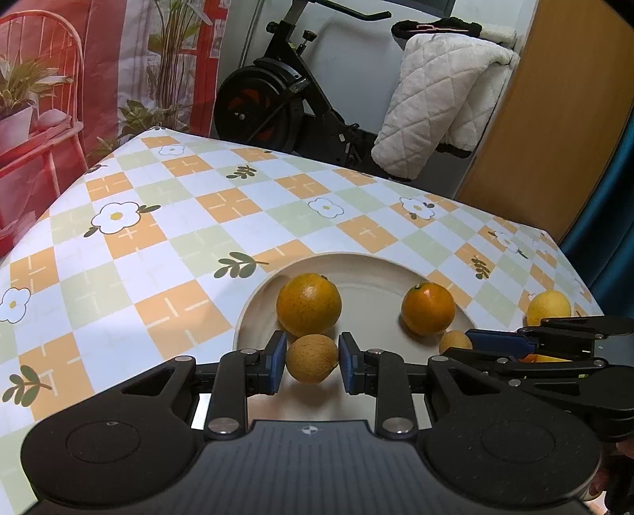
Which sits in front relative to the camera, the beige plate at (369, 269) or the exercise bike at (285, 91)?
the beige plate
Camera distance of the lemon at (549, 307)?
around 245 millimeters
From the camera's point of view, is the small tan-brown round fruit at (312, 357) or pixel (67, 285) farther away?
pixel (67, 285)
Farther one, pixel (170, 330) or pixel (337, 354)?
pixel (170, 330)
